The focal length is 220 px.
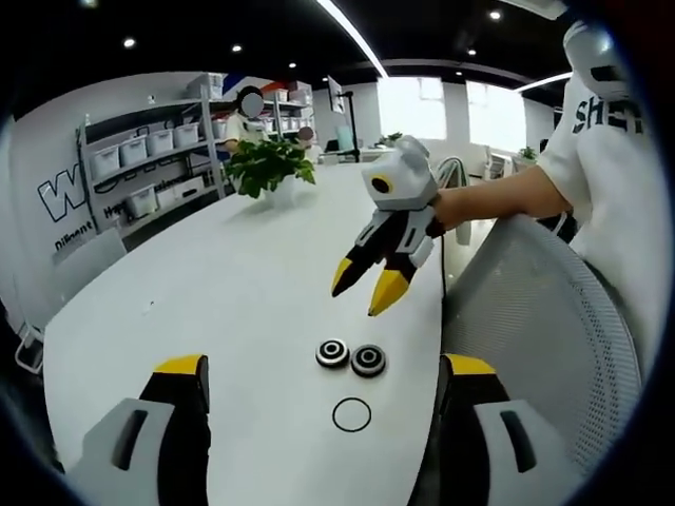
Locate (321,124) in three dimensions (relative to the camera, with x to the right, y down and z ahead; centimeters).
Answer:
(-29.7, -348.2, 514.5)

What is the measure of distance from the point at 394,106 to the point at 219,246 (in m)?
5.727

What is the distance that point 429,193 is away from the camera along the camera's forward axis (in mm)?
227

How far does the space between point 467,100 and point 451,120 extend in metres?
0.800

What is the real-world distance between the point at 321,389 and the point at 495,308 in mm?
240

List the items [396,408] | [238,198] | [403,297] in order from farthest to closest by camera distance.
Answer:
[238,198] > [403,297] > [396,408]

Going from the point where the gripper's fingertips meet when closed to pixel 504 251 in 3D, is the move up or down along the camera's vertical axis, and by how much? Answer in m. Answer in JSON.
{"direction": "up", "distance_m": 0.066}

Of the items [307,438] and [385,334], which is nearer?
[307,438]

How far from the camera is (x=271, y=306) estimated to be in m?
0.376

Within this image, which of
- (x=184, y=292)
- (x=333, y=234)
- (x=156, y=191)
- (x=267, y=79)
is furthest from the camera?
(x=267, y=79)

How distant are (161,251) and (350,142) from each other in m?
1.969

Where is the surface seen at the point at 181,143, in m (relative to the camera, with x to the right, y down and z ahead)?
(-1.547, -1.165, 1.691)

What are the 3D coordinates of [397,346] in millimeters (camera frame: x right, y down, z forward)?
(88, 122, 280)

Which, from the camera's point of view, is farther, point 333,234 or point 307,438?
point 333,234

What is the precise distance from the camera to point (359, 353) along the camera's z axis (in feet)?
0.844

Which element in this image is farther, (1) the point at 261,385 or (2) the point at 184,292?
(2) the point at 184,292

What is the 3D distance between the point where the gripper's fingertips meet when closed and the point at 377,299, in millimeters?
98

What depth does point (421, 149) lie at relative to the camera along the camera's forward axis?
209mm

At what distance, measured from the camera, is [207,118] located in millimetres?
1856

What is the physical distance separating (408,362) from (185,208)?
2.934 metres

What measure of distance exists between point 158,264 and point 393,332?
713 mm

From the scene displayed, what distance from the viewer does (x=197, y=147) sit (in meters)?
1.914

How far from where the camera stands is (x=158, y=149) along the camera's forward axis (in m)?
1.463

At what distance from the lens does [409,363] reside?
0.252 m

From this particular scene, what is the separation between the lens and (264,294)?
0.404 metres

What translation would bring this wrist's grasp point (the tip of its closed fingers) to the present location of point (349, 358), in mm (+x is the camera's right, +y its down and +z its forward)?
(19, 75, 156)

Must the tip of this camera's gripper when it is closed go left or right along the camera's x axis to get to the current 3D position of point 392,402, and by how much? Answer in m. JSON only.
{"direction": "right", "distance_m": 0.065}
